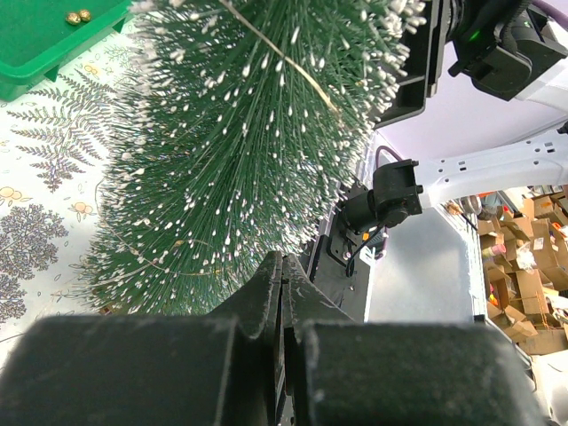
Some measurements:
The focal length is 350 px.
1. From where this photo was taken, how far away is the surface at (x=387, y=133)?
It's about 84.7 cm away.
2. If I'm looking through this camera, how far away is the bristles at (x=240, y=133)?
12.3 cm or so.
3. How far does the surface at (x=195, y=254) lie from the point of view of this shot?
16.0 cm, roughly.
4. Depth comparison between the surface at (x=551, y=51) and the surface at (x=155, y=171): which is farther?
Looks like the surface at (x=551, y=51).
